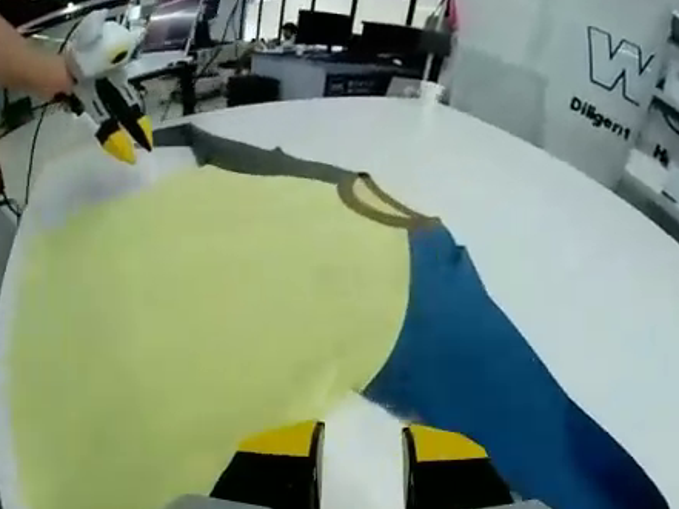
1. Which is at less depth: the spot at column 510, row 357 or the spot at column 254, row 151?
the spot at column 510, row 357
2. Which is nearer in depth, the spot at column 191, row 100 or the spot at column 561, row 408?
the spot at column 561, row 408
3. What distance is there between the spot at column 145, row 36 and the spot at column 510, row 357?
116.3 centimetres
